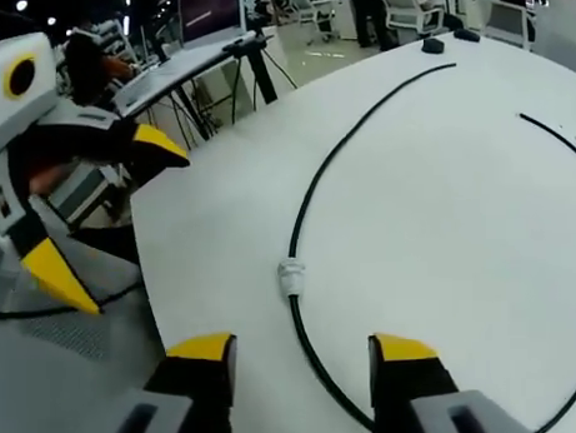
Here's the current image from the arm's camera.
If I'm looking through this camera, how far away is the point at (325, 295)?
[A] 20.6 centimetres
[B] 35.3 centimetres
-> A
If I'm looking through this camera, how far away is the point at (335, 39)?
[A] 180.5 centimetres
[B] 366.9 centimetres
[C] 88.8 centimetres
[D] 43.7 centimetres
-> B
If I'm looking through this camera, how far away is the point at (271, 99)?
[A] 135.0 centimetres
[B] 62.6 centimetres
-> B
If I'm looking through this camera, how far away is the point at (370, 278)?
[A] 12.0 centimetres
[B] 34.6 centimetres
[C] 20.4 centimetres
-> C
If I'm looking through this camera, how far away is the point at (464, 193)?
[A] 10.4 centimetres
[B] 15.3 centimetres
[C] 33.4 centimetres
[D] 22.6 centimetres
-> D
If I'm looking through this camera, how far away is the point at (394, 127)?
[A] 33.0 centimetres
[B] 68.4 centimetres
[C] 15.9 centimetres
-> A
